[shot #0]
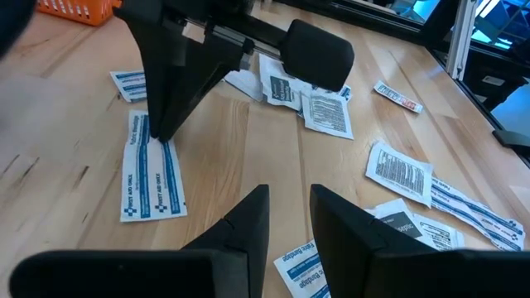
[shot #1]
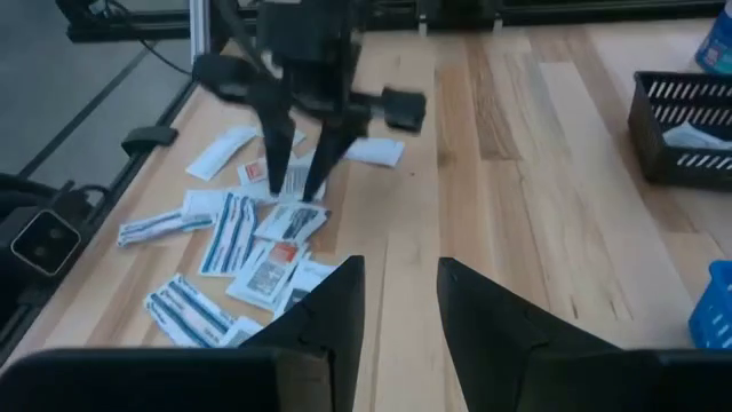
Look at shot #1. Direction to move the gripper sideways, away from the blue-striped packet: right.
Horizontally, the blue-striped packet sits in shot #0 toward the left.
